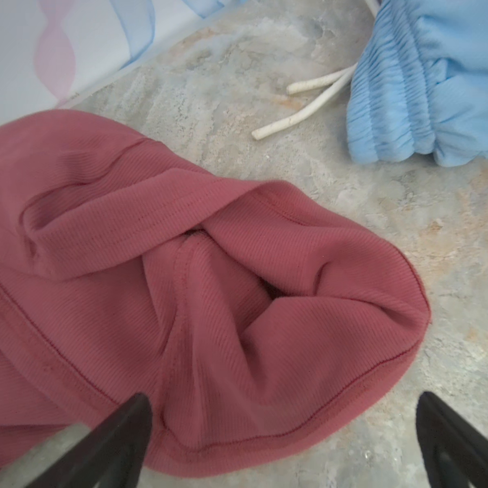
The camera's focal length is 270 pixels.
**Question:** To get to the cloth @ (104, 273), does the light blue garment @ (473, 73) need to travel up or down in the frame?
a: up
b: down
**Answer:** b

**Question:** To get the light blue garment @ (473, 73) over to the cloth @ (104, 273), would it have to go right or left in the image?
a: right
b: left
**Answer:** b

